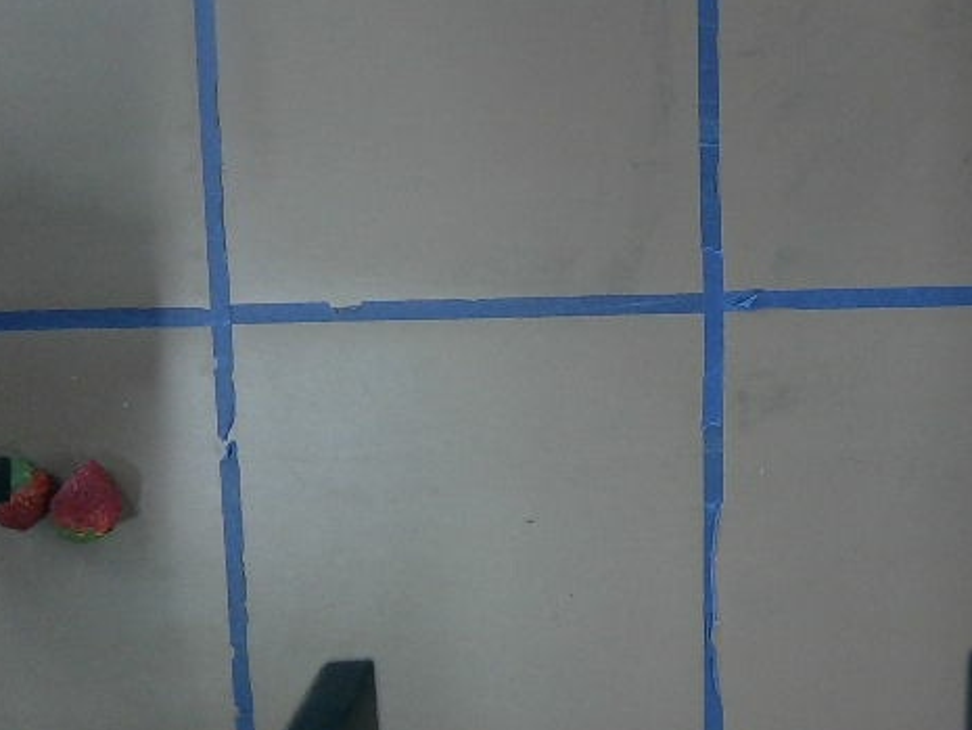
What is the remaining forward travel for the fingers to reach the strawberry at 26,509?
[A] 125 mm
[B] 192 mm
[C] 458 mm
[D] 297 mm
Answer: D
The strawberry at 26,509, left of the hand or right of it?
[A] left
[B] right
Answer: A
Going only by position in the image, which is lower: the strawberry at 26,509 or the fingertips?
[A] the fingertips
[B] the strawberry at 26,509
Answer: A
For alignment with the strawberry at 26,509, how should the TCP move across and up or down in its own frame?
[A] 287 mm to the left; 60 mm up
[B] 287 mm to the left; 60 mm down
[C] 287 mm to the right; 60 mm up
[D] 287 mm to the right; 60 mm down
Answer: B
